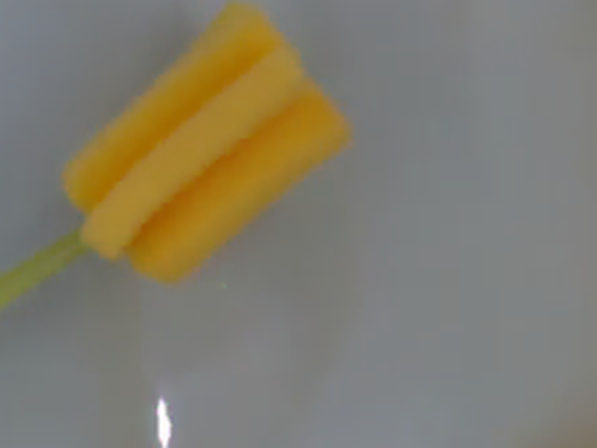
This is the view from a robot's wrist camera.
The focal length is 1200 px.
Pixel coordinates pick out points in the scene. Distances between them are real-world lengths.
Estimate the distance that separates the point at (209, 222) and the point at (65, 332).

Approx. 7.5cm.

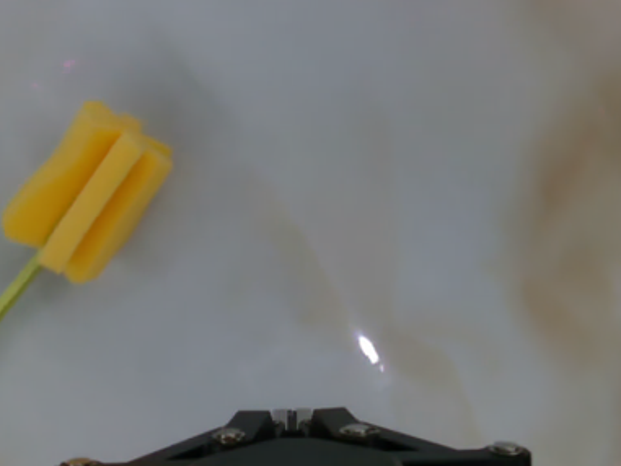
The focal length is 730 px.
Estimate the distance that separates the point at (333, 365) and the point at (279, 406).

Approx. 3.4cm.

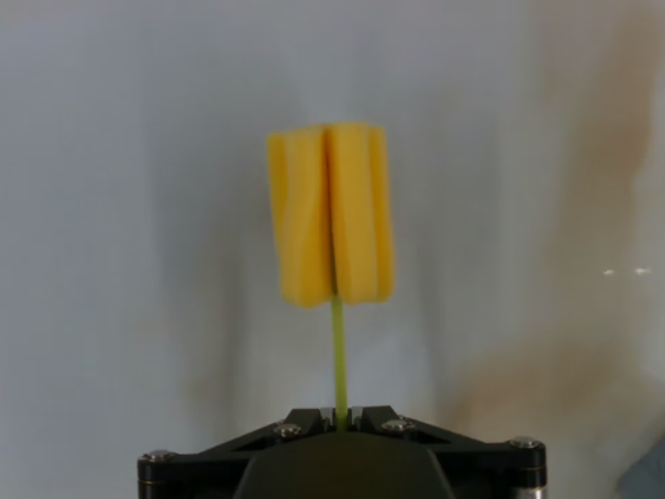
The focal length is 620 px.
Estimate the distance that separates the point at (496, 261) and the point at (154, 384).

Approx. 18.1cm.

